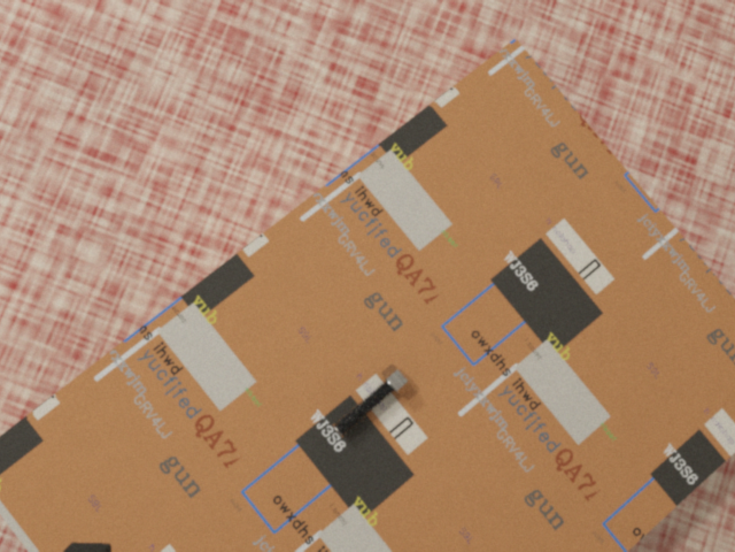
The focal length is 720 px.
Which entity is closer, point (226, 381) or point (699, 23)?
point (226, 381)

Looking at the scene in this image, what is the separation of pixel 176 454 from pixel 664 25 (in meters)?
0.226

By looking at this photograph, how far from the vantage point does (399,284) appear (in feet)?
0.715

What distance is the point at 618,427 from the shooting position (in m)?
0.214

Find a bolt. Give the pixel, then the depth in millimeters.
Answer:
(374,398), 208 millimeters

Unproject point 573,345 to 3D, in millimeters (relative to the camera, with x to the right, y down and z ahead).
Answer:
(63, 21, 217)

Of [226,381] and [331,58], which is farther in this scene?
[331,58]

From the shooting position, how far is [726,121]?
0.260 meters

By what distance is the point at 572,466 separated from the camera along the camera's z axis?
21.3cm

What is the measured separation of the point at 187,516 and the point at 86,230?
0.103 metres

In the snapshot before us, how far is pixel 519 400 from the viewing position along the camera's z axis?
214mm

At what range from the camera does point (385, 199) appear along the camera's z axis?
221 mm

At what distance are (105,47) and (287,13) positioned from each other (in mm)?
65

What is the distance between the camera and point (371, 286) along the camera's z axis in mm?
218

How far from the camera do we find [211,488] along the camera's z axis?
21.0 cm

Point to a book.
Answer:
(489, 331)

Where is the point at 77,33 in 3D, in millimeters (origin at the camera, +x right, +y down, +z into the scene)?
(-101, -85, 258)

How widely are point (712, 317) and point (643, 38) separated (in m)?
0.110
